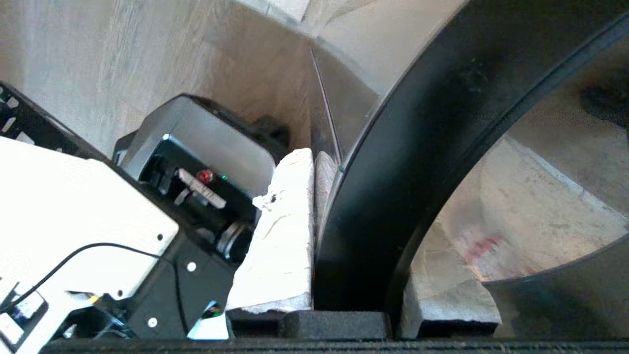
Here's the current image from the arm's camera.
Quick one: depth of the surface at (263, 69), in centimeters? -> 84.3 centimeters.
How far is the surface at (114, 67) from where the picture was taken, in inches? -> 41.6 inches.
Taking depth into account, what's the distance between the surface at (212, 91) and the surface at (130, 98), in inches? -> 13.2 inches.
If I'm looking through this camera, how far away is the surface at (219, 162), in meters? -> 0.616 meters.
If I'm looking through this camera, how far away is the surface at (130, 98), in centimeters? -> 104.4 centimeters.
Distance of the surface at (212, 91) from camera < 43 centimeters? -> No.
